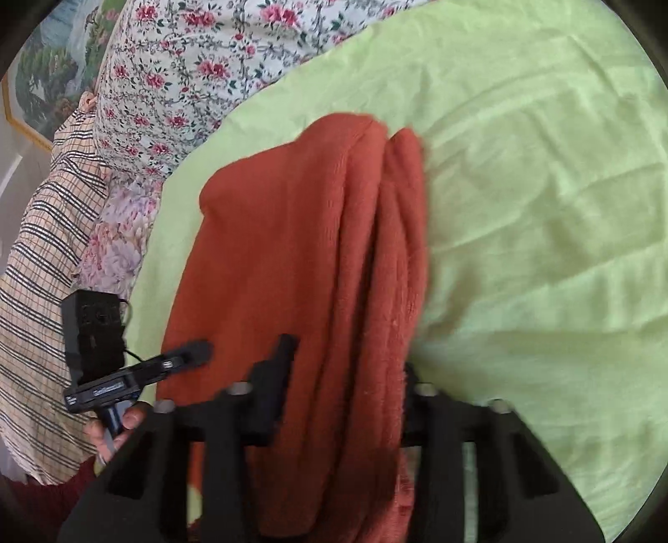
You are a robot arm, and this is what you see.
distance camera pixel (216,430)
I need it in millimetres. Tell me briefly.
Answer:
In this image, the depth of pixel (216,430) is roughly 60 mm.
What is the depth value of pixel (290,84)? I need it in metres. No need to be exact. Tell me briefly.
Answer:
From where the picture was taken, pixel (290,84) is about 0.26 m away.
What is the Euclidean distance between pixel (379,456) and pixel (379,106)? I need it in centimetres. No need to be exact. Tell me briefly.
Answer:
A straight line from pixel (379,456) to pixel (379,106) would be 22 cm long.
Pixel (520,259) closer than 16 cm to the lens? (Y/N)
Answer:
Y
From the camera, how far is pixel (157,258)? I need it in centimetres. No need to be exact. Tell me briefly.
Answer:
The z-distance from the camera to pixel (157,258) is 45 cm.
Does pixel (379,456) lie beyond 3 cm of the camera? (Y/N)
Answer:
Y
